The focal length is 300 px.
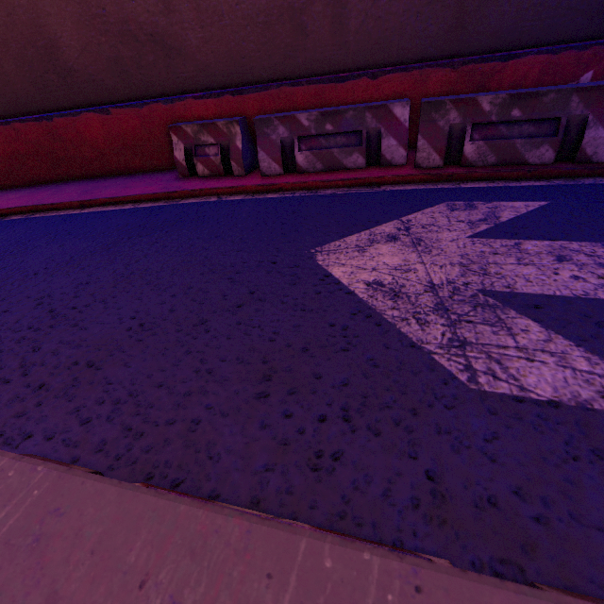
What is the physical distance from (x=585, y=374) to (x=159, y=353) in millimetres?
2806

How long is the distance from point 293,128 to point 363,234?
2.70 metres

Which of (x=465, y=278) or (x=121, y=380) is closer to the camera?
(x=121, y=380)

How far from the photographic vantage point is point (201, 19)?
5535mm

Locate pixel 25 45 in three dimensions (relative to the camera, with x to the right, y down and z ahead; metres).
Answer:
(-5.43, -5.02, 5.92)

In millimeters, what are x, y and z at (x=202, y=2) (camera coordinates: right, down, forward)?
(-1779, -5352, 5395)

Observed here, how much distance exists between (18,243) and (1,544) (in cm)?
543

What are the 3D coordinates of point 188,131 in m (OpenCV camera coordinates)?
(-2.07, -3.10, 5.50)

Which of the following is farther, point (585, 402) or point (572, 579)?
point (585, 402)

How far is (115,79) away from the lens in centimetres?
618

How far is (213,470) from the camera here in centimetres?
157

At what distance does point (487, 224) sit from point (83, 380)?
13.4 feet

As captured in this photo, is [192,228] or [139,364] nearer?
[139,364]

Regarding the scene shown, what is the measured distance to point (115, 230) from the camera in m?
4.46

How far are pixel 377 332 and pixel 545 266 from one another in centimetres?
170

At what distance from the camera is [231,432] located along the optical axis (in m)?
1.73

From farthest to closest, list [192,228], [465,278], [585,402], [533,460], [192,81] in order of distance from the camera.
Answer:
[192,81], [192,228], [465,278], [585,402], [533,460]

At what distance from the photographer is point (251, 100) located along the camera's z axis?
18.8ft

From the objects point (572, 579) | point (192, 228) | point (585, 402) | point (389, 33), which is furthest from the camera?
point (389, 33)

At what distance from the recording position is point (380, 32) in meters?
5.28

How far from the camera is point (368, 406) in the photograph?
176 cm

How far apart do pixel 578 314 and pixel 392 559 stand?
243 cm

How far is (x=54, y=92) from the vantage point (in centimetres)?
638
